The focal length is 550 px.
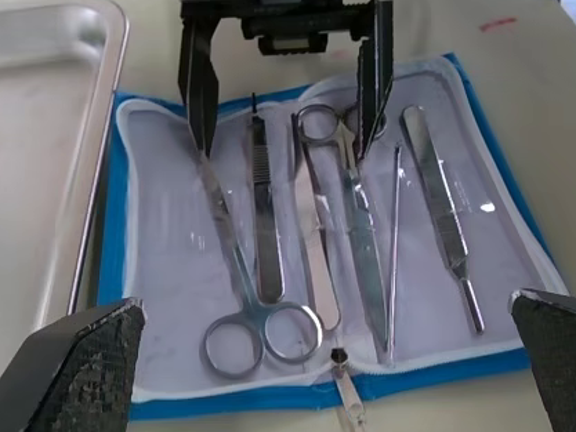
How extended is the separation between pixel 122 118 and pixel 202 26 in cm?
5.8

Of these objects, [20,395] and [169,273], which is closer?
[20,395]

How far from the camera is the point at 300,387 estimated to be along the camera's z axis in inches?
7.63

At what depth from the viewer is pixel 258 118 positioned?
0.907 feet

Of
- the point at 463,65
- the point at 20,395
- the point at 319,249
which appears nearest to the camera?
the point at 20,395

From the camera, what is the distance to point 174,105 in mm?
284

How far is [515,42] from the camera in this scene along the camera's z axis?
0.961 ft

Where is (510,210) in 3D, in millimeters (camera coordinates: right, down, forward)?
(92, -2, 225)

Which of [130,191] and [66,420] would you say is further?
[130,191]

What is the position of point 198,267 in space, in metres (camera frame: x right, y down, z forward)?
(-0.038, 0.022, 0.230)

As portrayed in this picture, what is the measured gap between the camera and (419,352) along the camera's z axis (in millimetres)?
199

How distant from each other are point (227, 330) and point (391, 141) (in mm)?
119

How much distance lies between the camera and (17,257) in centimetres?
25.2

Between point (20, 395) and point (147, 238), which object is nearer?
point (20, 395)

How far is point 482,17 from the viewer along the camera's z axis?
1.009ft

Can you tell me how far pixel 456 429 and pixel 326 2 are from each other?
19.5 centimetres

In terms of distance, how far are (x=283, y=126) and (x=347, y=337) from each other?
0.117 metres

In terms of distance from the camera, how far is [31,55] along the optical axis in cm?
34.0

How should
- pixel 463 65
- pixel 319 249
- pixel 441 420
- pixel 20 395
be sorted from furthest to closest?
pixel 463 65, pixel 319 249, pixel 441 420, pixel 20 395

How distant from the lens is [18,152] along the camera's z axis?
0.294 m

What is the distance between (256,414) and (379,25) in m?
0.179

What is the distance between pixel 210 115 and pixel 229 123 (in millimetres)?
18

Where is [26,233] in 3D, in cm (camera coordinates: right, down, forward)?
(-12.6, 0.9, 26.0)
